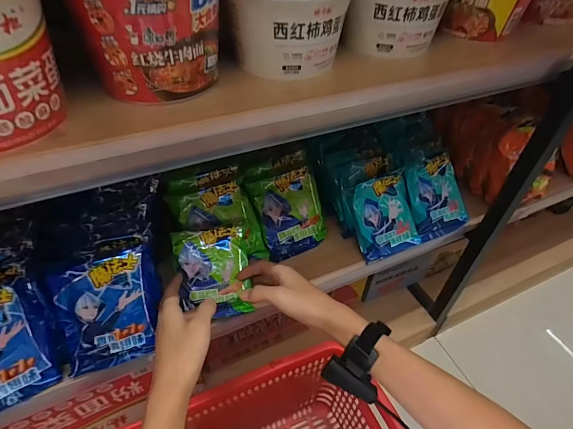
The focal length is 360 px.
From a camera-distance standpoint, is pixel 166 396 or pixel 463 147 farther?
pixel 463 147

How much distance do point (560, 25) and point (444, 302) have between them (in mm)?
592

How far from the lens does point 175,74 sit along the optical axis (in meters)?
0.331

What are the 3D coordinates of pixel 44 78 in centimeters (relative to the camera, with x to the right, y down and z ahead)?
(-19.1, -10.7, 28.4)

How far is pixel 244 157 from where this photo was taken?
60.0 cm

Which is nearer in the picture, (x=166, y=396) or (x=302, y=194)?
(x=166, y=396)

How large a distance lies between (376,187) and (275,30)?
35.2 centimetres

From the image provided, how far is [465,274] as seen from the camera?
78.4 centimetres

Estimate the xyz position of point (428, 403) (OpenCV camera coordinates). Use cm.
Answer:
(14.9, 19.9, 37.9)

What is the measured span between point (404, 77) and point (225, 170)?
301mm

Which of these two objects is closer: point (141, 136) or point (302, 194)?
point (141, 136)

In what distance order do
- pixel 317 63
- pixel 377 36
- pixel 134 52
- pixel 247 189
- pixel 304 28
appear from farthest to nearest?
1. pixel 247 189
2. pixel 377 36
3. pixel 317 63
4. pixel 304 28
5. pixel 134 52

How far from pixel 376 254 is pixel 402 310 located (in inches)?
16.23

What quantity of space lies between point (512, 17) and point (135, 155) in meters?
0.506

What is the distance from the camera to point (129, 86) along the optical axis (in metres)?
0.334

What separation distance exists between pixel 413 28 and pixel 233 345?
649 millimetres

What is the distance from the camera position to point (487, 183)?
726mm

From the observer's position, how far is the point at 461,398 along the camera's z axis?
0.370m

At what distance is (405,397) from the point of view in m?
0.395

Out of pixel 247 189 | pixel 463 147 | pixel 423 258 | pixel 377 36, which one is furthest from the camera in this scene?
pixel 423 258

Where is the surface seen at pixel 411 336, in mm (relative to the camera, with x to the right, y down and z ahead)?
(326, 320, 944)

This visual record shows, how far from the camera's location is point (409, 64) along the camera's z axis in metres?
0.464

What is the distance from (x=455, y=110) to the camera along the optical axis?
2.491 feet
